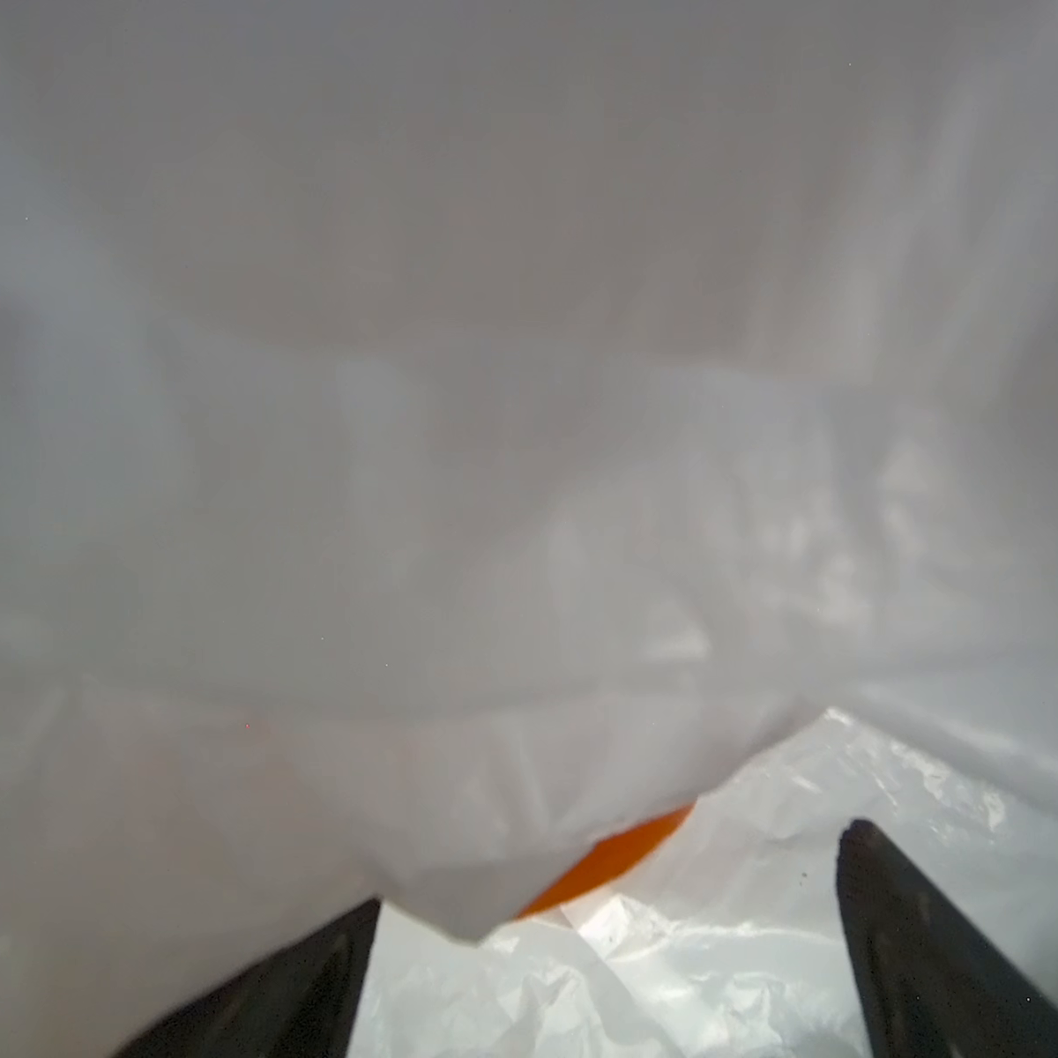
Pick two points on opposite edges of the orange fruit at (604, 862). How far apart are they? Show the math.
Physical span ≈ 4.7 cm
Edges: (531, 903), (689, 816)
Span in the image = √((689 − 531)² + (903 − 816)²) = 180 px
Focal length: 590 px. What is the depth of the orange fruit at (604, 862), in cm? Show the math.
Depth = focal length × physical span ÷ span in the image = 590 × 4.7 ÷ 180 = 15.4 cm
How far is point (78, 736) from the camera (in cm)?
15.9
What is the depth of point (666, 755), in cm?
16.8
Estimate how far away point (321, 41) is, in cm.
20.3
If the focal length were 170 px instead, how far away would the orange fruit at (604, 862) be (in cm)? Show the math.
Depth = focal length × physical span ÷ span in the image = 170 × 4.7 ÷ 180 = 4.4 cm
